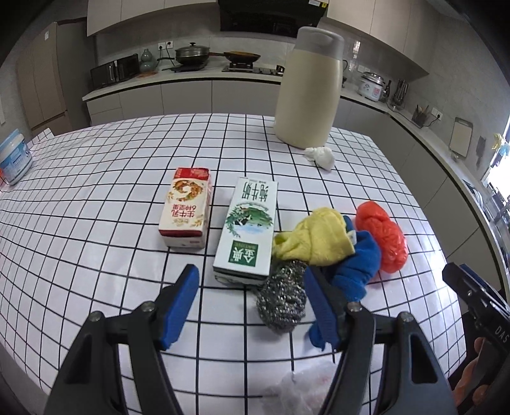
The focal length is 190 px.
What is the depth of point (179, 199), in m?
0.225
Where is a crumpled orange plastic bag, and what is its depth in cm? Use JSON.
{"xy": [382, 234], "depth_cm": 20.1}
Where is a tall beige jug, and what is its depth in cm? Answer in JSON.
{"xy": [307, 89], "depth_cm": 29.3}
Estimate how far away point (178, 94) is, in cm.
129.7
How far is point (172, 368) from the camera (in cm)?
13.5
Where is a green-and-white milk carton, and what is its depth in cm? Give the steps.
Position in the image: (247, 228)
Edge pixels: (223, 228), (273, 235)
Apparent size = √((273 - 223)² + (235 - 228)²) = 50 px
Physical size ≈ 5.3 cm
Depth = focal length · physical size / apparent size = 190 · 5.3 / 50 = 20.1 cm
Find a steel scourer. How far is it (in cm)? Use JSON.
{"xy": [282, 298], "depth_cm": 15.7}
